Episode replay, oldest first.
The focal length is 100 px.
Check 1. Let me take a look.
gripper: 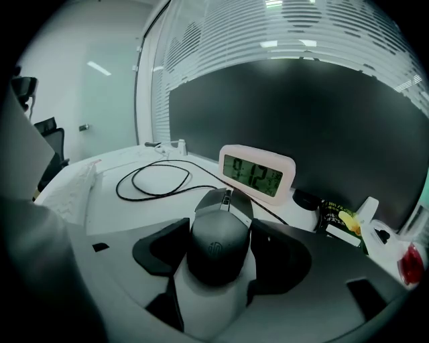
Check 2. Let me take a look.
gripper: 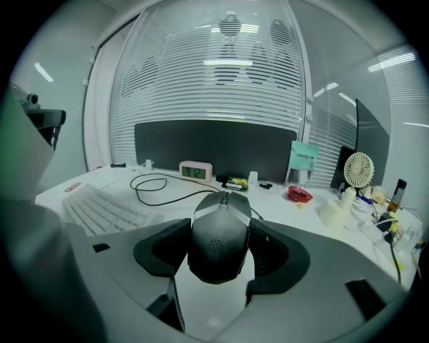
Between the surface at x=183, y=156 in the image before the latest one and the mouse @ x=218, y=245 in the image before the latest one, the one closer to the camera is the mouse @ x=218, y=245 in the image before the latest one.
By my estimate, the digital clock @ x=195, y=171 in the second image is 16.1 in from the camera.
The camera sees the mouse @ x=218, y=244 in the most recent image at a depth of 2.8 in.
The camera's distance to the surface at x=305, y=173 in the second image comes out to 15.0 in.
